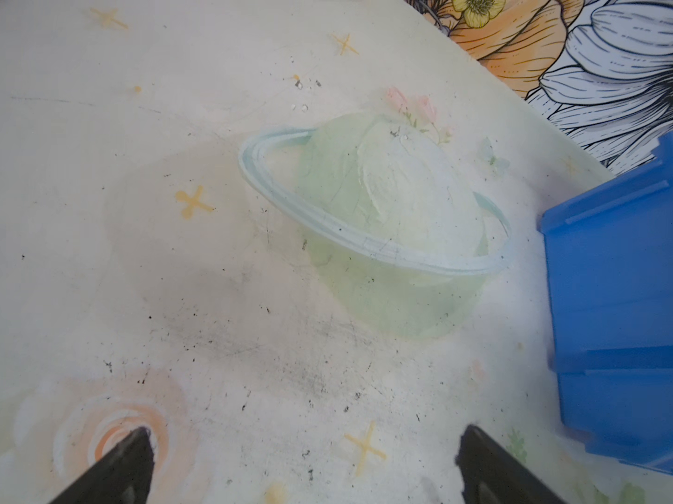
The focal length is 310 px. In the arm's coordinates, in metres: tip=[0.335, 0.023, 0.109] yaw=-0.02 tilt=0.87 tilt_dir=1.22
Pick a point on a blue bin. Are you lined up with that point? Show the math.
Blue bin: at (656, 245)
Going straight down, the gripper lands at: (243, 421)
Error right in the image ≈ 0.294 m
Error up in the image ≈ 0.112 m
Image right, in the arm's axes = (cos(yaw), sin(yaw)) = (cos(-0.02), sin(-0.02)) = (1.000, -0.020)
Image up, in the arm's axes = (-sin(yaw), cos(yaw)) = (0.020, 1.000)
Move = error right × image right + error up × image up = 0.294 × (1.000, -0.020) + 0.112 × (0.020, 1.000) = (0.296, 0.106) m
New position = tip + move = (0.335, 0.023) + (0.296, 0.106) = (0.631, 0.129) m
Distance to move = √(0.296² + 0.106²) = 0.314 m
Lined up (within 0.02 m)? 0.314 ≥ 0.02, so no
